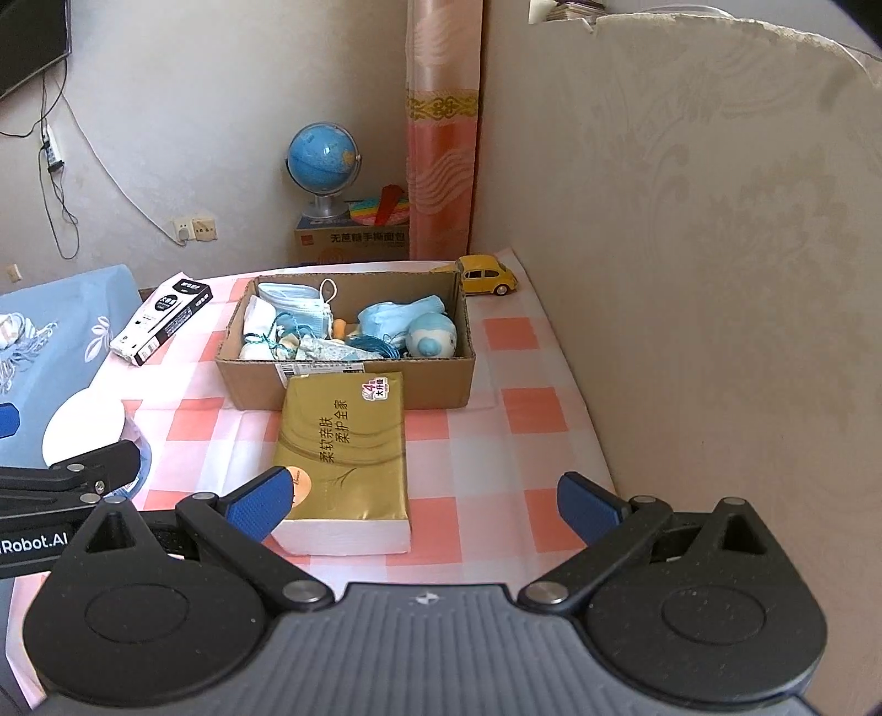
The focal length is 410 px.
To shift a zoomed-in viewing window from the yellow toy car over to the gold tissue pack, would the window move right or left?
left
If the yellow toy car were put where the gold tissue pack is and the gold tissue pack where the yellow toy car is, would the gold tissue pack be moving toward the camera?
no
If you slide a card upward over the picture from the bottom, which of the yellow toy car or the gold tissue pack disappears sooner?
the gold tissue pack
